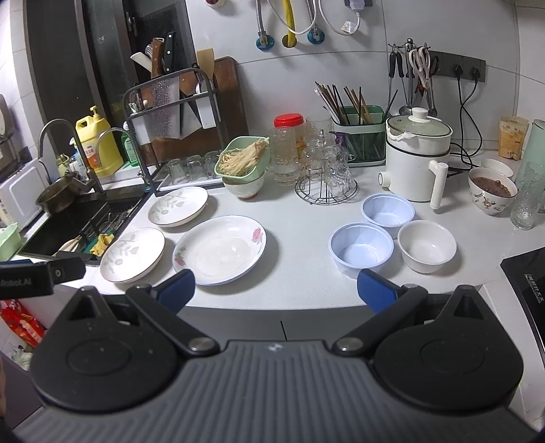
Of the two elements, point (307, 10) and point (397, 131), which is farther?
point (307, 10)

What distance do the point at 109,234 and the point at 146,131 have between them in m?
0.414

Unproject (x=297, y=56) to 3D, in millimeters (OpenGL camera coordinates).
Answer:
(65, 468, -673)

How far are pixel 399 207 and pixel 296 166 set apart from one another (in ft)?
0.999

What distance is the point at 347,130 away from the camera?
2.240ft

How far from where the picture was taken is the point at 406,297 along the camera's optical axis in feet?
0.254

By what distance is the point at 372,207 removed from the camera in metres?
0.543

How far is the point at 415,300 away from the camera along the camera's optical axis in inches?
2.94

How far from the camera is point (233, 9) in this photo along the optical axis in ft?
1.933

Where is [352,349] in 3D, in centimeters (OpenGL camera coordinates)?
(1.9, -3.4, -5.3)

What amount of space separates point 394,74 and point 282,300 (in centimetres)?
70.2

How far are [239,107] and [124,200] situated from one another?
0.574 metres

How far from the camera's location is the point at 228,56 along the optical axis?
68.3cm

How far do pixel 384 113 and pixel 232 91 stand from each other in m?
0.474

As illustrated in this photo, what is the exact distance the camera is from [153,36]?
75.2 centimetres

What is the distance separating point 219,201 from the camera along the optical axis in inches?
27.78

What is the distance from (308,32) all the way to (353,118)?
0.991ft

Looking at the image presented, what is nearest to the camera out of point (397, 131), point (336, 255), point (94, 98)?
point (336, 255)

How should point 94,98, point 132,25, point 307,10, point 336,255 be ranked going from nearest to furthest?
point 336,255, point 307,10, point 132,25, point 94,98

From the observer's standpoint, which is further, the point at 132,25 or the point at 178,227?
the point at 132,25

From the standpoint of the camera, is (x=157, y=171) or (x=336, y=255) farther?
(x=157, y=171)

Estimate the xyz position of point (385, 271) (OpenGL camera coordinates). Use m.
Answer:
(0.197, -0.113, -0.419)

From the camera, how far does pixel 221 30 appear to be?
63.4cm
